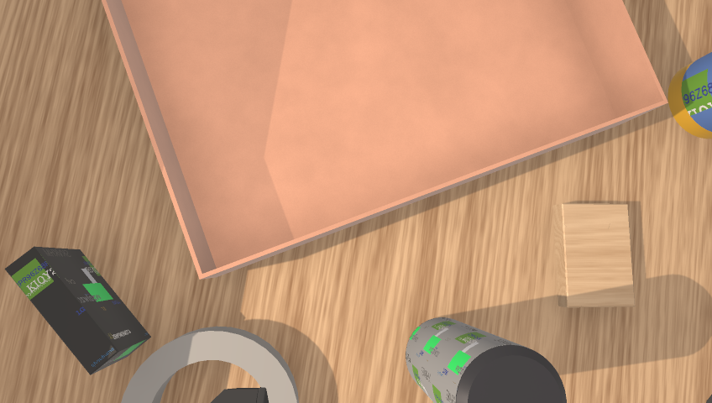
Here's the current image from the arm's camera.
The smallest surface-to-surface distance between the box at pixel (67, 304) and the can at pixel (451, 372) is 7 inches.
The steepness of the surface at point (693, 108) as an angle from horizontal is 90 deg.
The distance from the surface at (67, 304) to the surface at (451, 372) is 9 inches.
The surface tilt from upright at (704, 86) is 0 deg.
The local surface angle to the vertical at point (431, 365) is 0 deg.
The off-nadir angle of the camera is 9 deg.
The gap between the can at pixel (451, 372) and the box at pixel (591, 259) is 3 inches.
